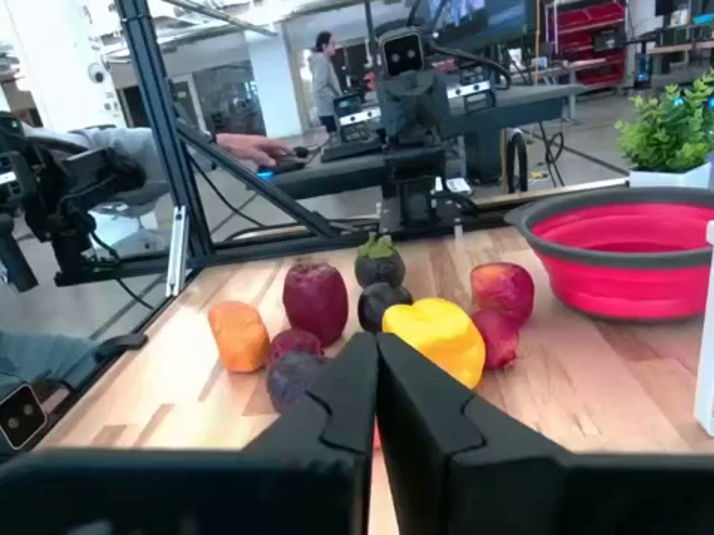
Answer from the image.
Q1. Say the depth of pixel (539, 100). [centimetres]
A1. It's about 109.2 cm away.

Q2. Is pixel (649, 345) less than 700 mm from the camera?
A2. yes

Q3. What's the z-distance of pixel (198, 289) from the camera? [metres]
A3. Maybe 0.697 m.

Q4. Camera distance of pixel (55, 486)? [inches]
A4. About 1.4 in from the camera.

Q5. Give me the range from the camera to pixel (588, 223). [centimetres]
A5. About 54.1 cm.

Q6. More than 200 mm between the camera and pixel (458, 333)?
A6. yes

